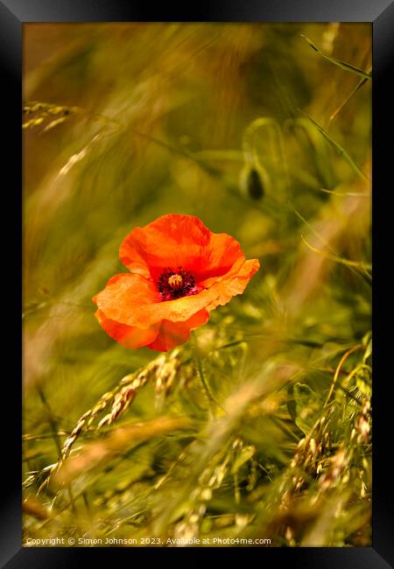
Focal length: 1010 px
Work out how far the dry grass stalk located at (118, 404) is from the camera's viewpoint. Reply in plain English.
It's roughly 16.3 inches from the lens.

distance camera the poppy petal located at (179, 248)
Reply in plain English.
16.9 inches.

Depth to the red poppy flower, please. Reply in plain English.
Approximately 16.8 inches.

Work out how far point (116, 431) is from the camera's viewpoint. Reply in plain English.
About 17.0 inches.

